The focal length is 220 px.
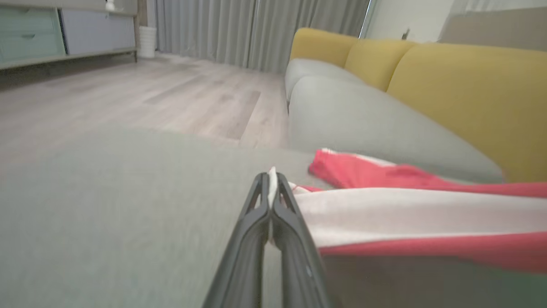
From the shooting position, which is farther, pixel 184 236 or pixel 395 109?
pixel 395 109

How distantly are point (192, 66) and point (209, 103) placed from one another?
146.4 centimetres

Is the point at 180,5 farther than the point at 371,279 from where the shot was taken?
Yes

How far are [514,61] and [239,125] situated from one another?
1.228 metres

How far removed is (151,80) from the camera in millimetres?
1927

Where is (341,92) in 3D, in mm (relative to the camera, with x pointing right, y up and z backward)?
(297, 267, -989)

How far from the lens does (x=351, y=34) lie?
3206mm

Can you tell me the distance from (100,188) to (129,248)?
0.315 feet

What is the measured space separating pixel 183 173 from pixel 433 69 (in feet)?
4.170

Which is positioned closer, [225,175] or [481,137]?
[225,175]

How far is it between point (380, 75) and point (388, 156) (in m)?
1.271

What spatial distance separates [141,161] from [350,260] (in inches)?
10.52

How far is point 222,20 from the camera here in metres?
3.187

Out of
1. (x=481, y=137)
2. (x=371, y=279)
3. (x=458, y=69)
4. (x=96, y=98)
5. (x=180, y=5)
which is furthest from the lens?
(x=180, y=5)

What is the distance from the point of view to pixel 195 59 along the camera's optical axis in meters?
3.347

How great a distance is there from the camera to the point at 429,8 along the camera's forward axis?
5.527 feet

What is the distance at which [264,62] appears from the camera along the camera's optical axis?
342.0cm

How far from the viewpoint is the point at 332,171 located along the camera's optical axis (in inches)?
12.51

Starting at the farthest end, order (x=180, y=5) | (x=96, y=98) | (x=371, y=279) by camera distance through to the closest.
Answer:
1. (x=180, y=5)
2. (x=96, y=98)
3. (x=371, y=279)

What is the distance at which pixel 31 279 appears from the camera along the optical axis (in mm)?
138

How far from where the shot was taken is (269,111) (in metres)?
1.739

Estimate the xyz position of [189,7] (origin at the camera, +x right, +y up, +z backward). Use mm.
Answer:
(-1182, 2060, -3117)

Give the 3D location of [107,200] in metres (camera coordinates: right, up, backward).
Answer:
(-0.165, -0.046, -0.213)
